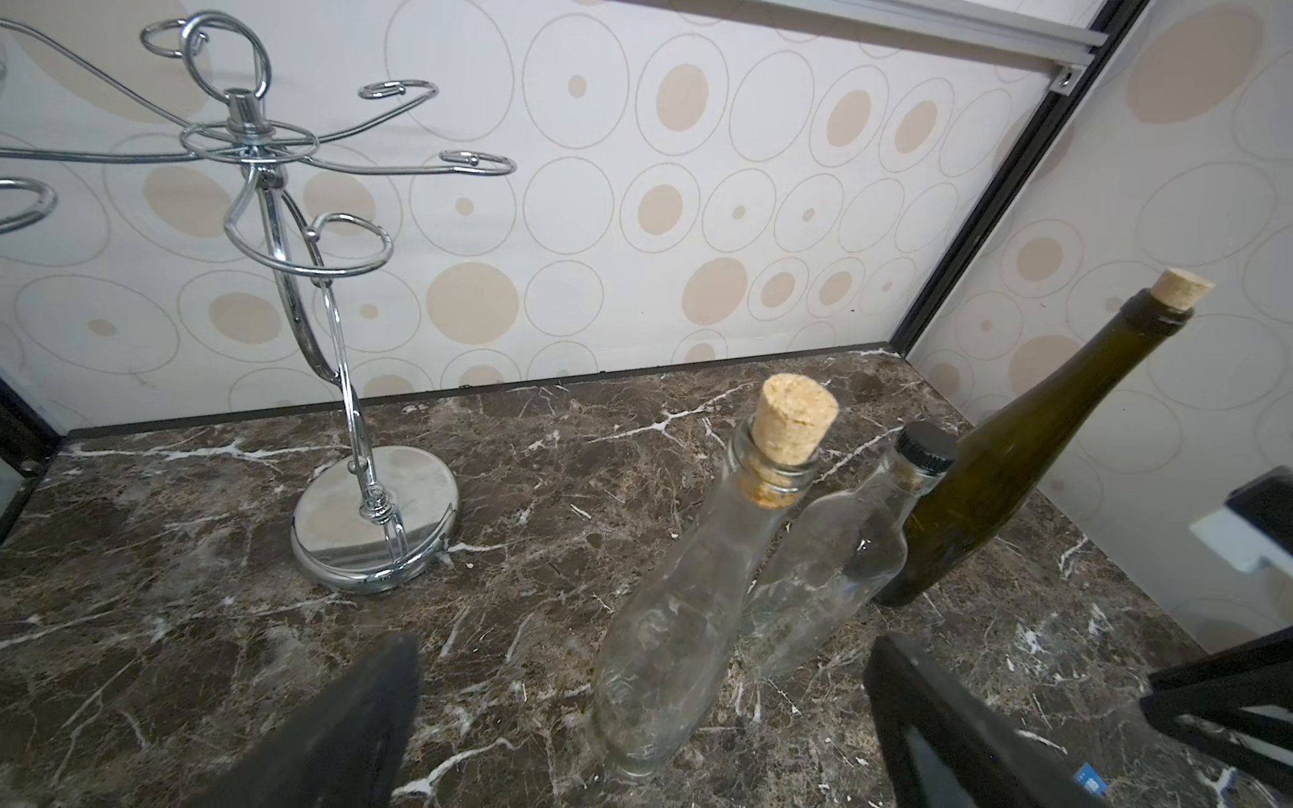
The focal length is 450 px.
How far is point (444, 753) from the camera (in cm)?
33.1
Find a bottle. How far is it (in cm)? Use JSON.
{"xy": [1012, 447], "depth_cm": 34.1}
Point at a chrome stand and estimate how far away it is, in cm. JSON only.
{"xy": [370, 531], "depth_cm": 41.2}
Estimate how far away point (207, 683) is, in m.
0.336
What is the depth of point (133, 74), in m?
0.335
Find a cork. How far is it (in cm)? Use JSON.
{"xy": [797, 411], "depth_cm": 12.9}
